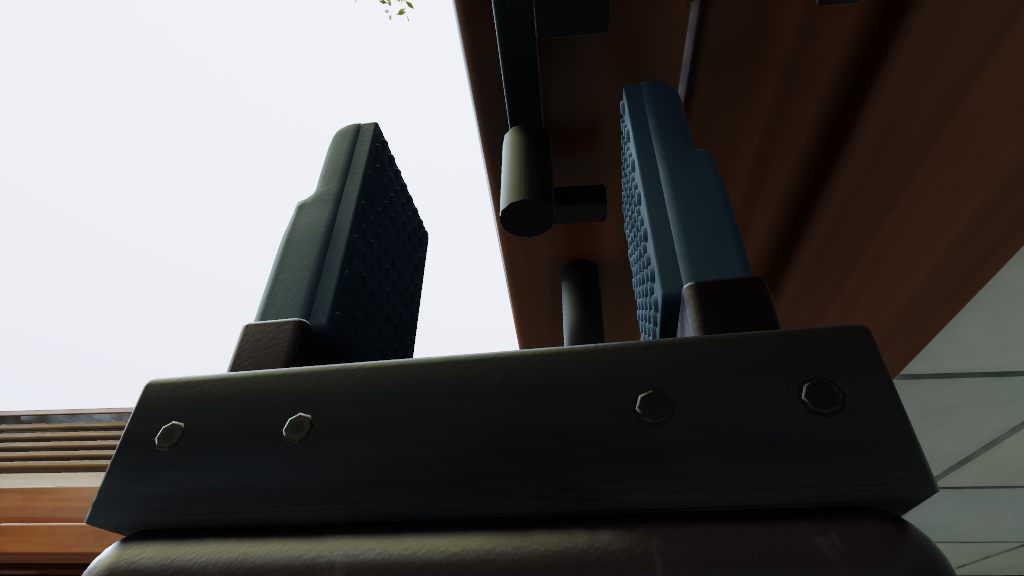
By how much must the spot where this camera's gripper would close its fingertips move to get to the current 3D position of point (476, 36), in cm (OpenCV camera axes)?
(-0.9, -3.3, 0.4)

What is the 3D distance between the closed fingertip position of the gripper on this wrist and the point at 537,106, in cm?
1.6

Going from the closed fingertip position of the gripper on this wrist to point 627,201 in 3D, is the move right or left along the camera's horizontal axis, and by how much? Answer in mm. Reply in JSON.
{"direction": "right", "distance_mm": 25}

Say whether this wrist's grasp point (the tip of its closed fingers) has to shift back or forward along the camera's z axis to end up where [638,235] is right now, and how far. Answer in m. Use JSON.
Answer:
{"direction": "back", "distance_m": 0.030}

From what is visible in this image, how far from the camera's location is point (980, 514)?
0.511 m

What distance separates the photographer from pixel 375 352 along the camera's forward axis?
105 mm

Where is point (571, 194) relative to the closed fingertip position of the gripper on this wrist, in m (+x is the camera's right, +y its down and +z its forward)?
(0.017, 0.001, 0.025)

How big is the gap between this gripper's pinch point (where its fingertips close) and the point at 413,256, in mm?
30

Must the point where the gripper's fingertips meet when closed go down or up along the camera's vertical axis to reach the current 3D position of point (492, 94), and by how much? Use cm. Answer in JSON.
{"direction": "up", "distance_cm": 2.4}

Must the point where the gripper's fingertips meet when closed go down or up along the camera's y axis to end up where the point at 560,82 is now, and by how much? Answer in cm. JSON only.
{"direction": "up", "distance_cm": 2.6}

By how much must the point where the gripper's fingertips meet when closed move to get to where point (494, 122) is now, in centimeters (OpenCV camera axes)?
(-0.5, -1.9, 2.4)

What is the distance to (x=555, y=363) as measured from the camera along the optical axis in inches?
2.67

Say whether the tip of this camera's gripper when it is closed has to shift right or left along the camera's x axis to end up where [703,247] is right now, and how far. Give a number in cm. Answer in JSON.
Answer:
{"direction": "right", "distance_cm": 2.8}

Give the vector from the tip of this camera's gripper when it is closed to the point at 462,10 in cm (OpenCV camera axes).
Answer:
(-1.1, -3.7, 0.0)

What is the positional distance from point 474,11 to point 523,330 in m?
0.140

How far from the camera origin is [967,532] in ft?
1.857

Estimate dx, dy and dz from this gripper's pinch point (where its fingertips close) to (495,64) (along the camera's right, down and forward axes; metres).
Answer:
(-0.004, -0.029, 0.010)

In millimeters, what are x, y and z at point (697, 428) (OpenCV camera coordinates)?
(20, 15, 60)
